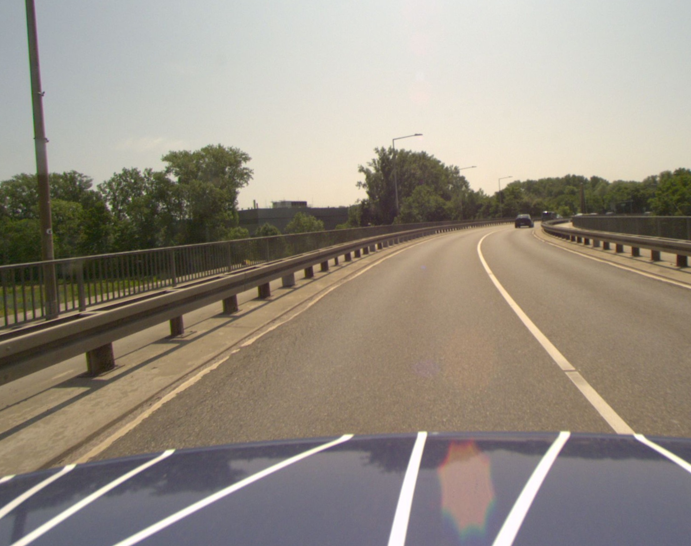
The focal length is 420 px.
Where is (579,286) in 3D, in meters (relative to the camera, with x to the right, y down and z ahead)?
(5.29, 0.35, 8.82)

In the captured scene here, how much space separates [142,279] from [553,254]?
44.9ft

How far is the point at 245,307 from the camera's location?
8543 millimetres

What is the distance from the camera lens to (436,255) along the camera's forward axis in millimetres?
17446

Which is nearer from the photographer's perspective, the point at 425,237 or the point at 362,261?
the point at 362,261

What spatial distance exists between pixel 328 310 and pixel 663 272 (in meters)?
8.16

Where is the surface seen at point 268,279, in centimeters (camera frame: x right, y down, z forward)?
(-131, 9, 808)

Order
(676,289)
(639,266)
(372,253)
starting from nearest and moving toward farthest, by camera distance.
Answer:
(676,289) → (639,266) → (372,253)

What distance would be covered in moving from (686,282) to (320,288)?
27.0ft

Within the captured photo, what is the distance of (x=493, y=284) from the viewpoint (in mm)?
9579

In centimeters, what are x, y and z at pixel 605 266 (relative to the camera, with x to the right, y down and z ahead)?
(758, -11, 1118)

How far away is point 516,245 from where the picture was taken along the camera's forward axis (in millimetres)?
20571

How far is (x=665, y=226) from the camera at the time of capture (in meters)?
14.3

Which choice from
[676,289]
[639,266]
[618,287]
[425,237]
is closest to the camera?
[676,289]

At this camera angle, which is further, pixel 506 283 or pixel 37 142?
pixel 506 283

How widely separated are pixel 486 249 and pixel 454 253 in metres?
2.37

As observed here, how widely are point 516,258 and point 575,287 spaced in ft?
21.1

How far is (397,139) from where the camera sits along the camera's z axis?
35170 millimetres

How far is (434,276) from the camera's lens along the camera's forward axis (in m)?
11.6

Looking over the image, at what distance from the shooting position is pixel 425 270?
506 inches

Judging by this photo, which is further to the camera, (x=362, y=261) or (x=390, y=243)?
(x=390, y=243)

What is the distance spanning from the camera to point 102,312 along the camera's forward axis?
30.4 feet

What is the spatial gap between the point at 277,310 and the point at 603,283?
7.11 meters
